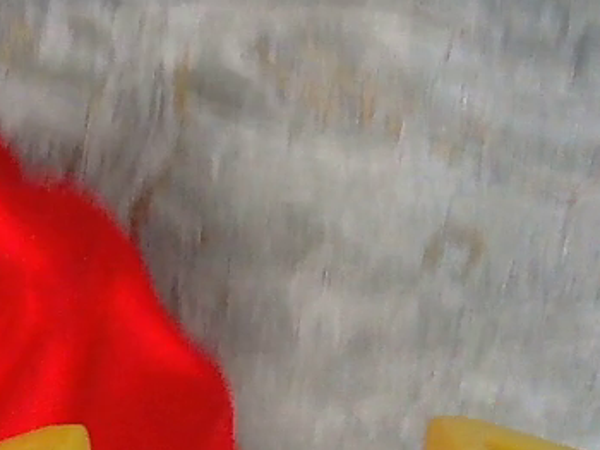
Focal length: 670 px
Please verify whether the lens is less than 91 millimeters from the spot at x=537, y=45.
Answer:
no
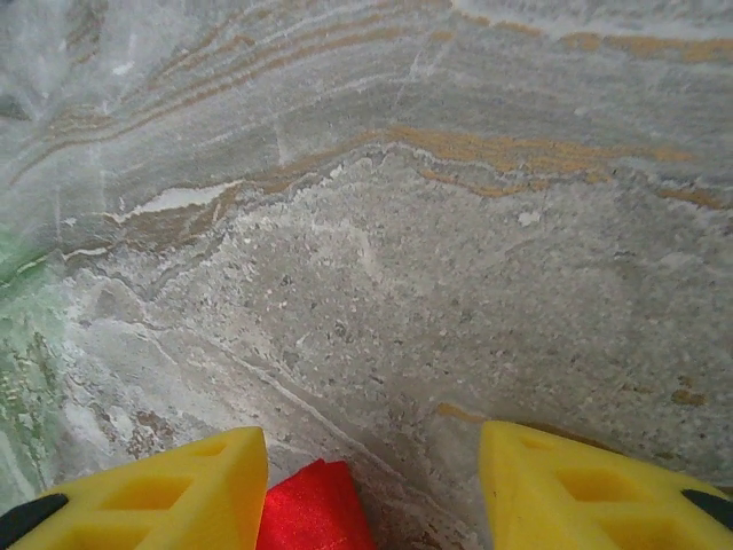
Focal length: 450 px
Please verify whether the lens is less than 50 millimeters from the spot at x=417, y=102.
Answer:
no
